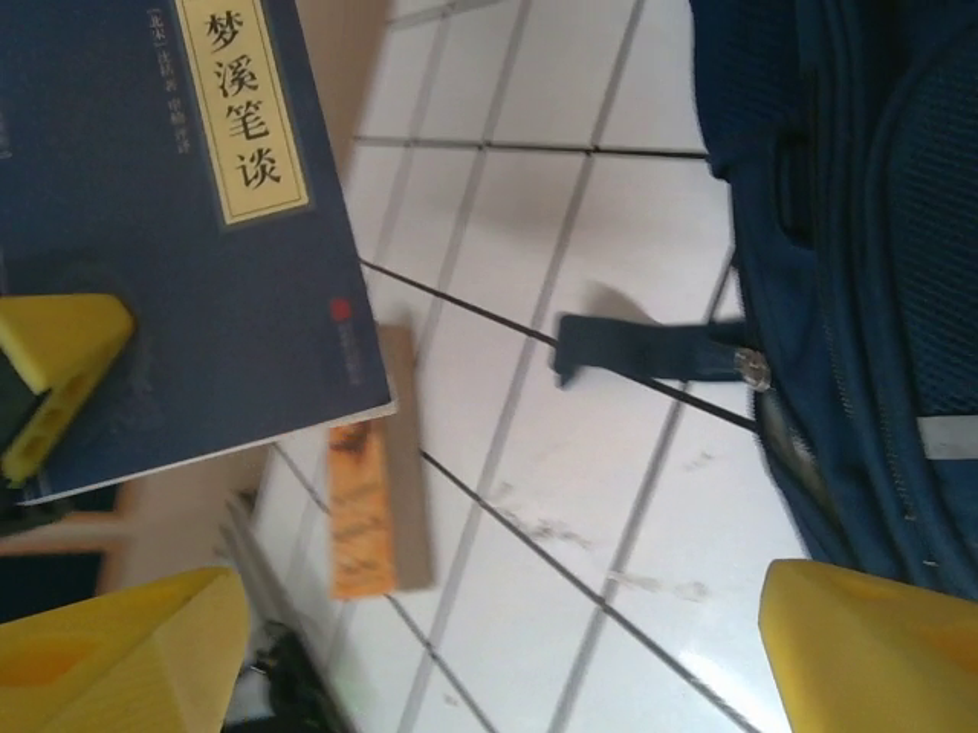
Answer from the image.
Depth aside, aligning with the held book at 168,229 needs a move of 11.3 centimeters to the left and 2.4 centimeters up.
The forward offset of the held book at 168,229 from the gripper's fingertips along the tool axis is 13.8 centimeters.
Relative to the end effector, the loose strap at 642,348 falls on the right.
